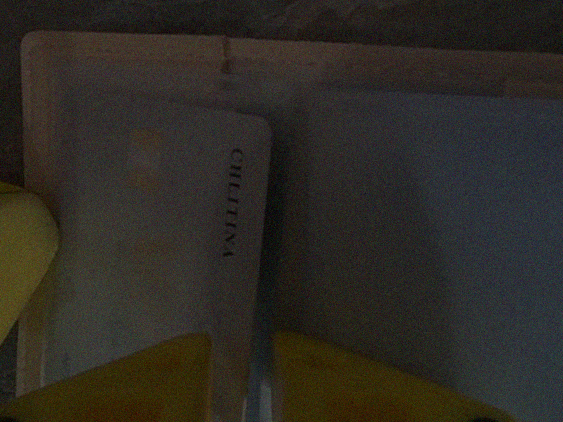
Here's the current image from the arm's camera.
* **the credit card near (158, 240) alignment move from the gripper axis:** Left 1.6 centimeters, then up 1.3 centimeters
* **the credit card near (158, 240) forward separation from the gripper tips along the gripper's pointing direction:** 1.5 centimeters
